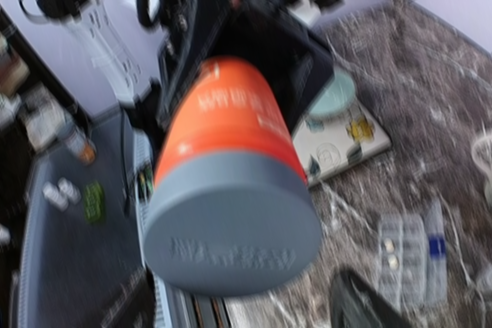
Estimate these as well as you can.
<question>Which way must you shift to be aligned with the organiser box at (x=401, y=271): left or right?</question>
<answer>right</answer>
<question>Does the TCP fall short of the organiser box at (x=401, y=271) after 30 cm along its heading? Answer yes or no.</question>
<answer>no</answer>
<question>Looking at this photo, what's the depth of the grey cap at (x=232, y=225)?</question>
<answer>6.9 cm</answer>
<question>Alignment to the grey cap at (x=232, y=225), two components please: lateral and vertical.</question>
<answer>left 0.2 cm / up 3.8 cm</answer>
